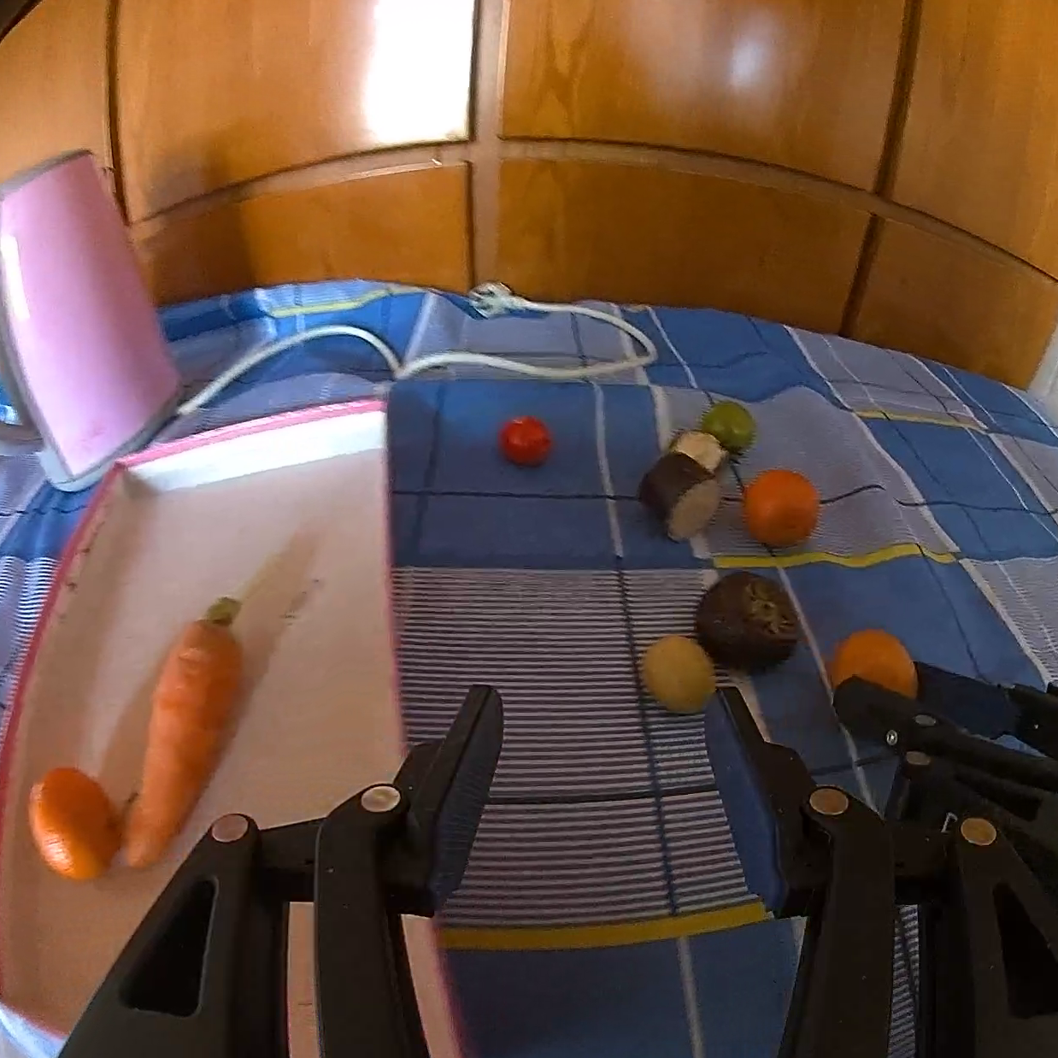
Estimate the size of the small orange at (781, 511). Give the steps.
Real span: about 3.8 cm
Endpoints: (781, 469), (781, 546)
Span in the image = 546 - 469 = 77 px
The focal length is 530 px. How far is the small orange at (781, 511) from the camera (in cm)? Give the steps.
Distance = focal length * real span / span in the image = 530 * 3.8 / 77 = 26.2 cm
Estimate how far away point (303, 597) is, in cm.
20.0
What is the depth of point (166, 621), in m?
0.18
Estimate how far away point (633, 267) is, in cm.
43.5
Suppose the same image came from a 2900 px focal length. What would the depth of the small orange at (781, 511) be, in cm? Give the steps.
Distance = focal length * real span / span in the image = 2900 * 3.8 / 77 = 143.1 cm
